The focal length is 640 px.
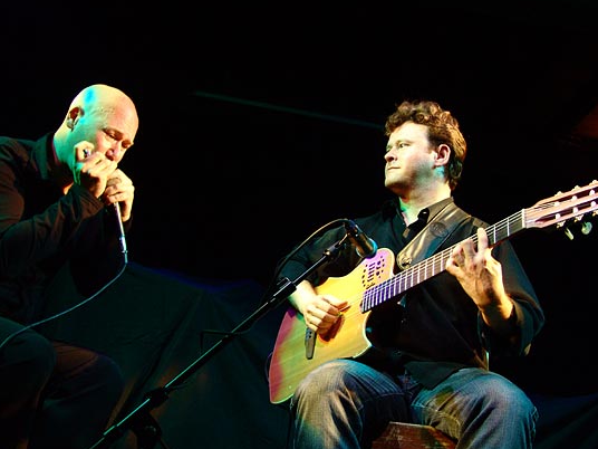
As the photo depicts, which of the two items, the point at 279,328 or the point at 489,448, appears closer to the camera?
the point at 489,448

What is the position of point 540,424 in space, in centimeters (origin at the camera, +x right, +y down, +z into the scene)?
(143, 119, 379)

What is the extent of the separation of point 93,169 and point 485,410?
6.42ft

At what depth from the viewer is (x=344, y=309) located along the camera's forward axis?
307cm

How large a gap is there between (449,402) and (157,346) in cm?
215

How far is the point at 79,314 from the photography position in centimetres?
409

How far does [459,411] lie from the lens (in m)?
2.42

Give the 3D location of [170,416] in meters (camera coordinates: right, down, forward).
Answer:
(-0.77, 1.14, 3.81)

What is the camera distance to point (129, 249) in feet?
15.0

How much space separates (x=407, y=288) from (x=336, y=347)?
446mm

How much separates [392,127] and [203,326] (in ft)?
5.71

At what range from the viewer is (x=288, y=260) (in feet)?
10.5

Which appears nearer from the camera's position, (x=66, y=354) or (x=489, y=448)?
(x=489, y=448)

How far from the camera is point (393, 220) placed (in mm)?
3473

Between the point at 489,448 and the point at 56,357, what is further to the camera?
the point at 56,357

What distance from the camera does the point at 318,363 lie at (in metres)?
2.99

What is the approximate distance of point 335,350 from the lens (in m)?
2.95

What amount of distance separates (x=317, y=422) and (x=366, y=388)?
27cm

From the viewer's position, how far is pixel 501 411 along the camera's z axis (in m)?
2.28

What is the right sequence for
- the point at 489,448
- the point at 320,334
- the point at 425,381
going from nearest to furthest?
the point at 489,448 → the point at 425,381 → the point at 320,334

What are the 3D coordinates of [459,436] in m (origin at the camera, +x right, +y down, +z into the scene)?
(0.60, 0.80, 2.41)

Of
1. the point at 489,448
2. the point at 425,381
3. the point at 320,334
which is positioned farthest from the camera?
the point at 320,334

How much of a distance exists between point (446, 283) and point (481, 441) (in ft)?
2.86
